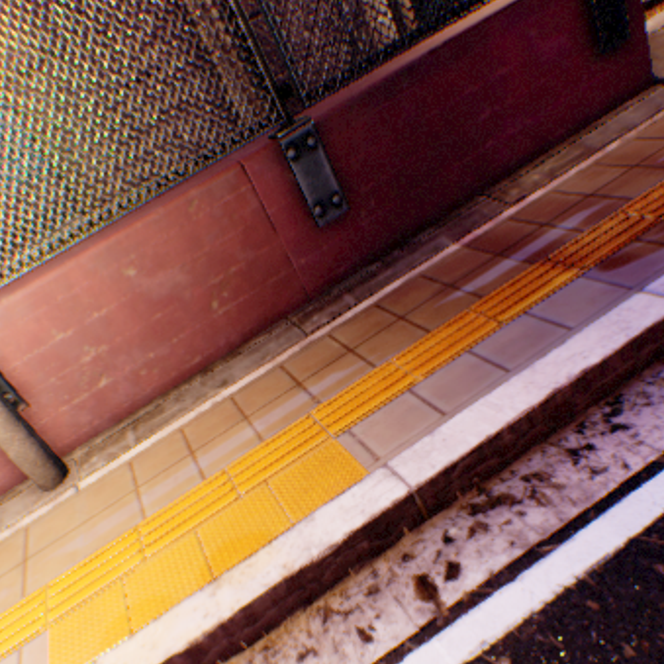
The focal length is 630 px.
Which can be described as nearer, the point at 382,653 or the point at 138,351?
the point at 382,653

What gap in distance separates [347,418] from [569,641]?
144cm

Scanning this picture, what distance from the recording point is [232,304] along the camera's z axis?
13.4ft

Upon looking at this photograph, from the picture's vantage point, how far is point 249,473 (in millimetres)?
2914

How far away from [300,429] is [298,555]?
829 millimetres

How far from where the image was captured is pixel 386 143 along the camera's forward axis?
424 centimetres

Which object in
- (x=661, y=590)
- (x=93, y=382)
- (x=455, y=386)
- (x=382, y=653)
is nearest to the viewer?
(x=661, y=590)

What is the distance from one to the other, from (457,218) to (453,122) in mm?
602

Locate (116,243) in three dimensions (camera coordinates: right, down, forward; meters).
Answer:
(-1.25, -0.48, 3.75)

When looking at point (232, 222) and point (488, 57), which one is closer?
point (232, 222)

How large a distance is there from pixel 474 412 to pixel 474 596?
789 mm

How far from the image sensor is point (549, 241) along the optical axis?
3627 millimetres

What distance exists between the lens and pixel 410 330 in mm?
3451

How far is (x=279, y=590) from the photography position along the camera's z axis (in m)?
2.22

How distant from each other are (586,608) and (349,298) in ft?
8.49

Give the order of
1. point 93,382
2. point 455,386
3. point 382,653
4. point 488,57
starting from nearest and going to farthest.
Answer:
point 382,653 < point 455,386 < point 93,382 < point 488,57

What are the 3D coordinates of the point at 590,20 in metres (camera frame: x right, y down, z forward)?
(1.73, -2.04, 4.60)

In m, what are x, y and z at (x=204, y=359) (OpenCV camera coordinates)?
(-0.83, 0.20, 4.11)

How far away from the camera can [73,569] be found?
2.84 metres

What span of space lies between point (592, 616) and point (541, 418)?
858mm

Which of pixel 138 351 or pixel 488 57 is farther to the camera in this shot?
pixel 488 57

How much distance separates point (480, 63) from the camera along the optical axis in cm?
436

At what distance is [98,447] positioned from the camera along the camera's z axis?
381cm
